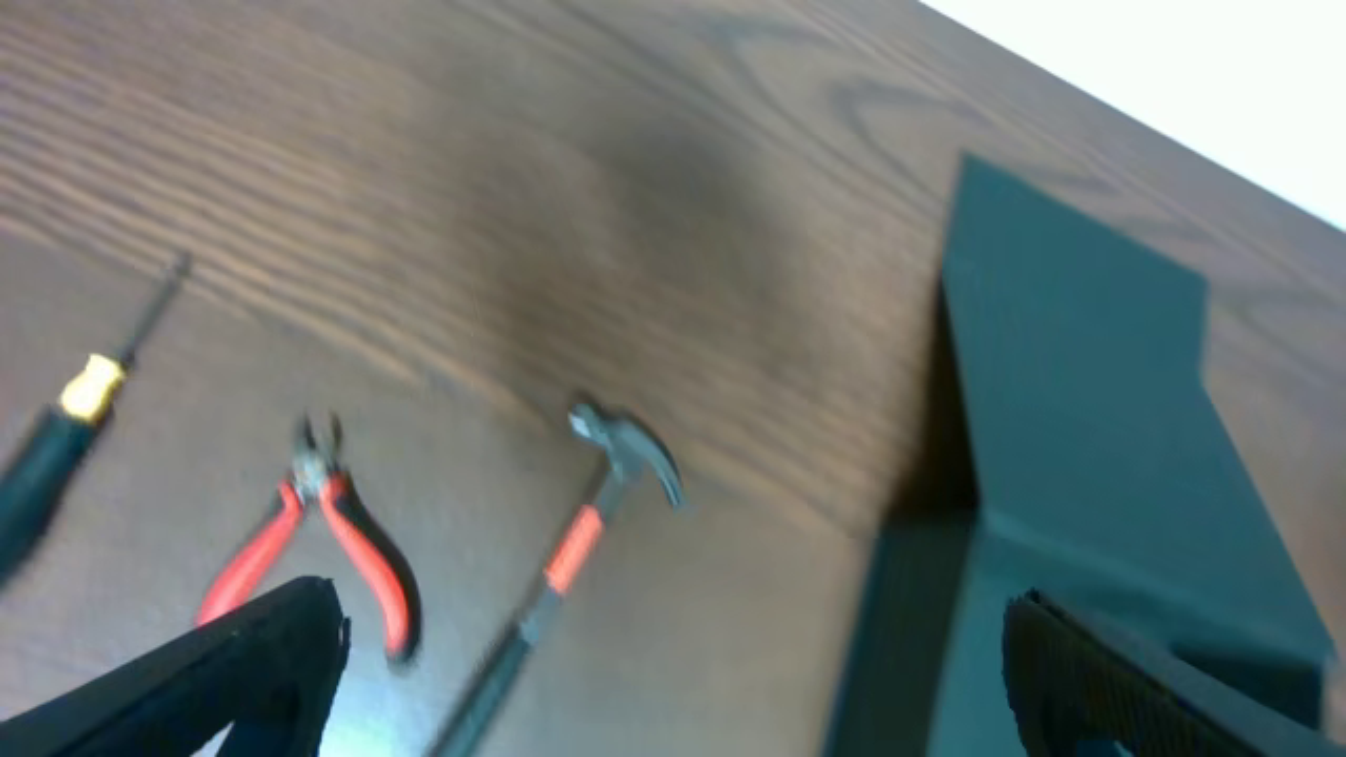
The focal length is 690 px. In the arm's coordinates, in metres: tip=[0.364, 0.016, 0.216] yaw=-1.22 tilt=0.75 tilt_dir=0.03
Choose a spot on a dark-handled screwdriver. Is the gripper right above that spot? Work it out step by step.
Dark-handled screwdriver: pixel (68, 427)
Where the gripper would land: (530, 573)
Offset right in the image ≈ -0.179 m
Offset up in the image ≈ 0.053 m
Image right, in the arm's axes = (cos(yaw), sin(yaw)) = (cos(-1.22), sin(-1.22)) = (0.344, -0.939)
Image up, in the arm's axes = (-sin(yaw), cos(yaw)) = (0.939, 0.344)
Move = offset right · image right + offset up · image up = -0.179 · (0.344, -0.939) + 0.053 · (0.939, 0.344) = (-0.012, 0.186) m
New position = tip + move = (0.364, 0.016) + (-0.012, 0.186) = (0.352, 0.202) m
Length of the move = √((-0.012)² + 0.186²) = 0.186 m
Lined up (within 0.02 m)? 0.186 ≥ 0.02, so no
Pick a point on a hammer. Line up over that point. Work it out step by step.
Hammer: pixel (634, 451)
Where the gripper would land: (530, 573)
Offset right in the image ≈ 0.044 m
Offset up in the image ≈ 0.055 m
Image right, in the arm's axes = (cos(yaw), sin(yaw)) = (cos(-1.22), sin(-1.22)) = (0.344, -0.939)
Image up, in the arm's axes = (-sin(yaw), cos(yaw)) = (0.939, 0.344)
Move = offset right · image right + offset up · image up = 0.044 · (0.344, -0.939) + 0.055 · (0.939, 0.344) = (0.067, -0.022) m
New position = tip + move = (0.364, 0.016) + (0.067, -0.022) = (0.431, -0.006) m
Length of the move = √(0.067² + (-0.022)²) = 0.071 m
Lined up to begin with (within 0.02 m)? 0.071 ≥ 0.02, so no
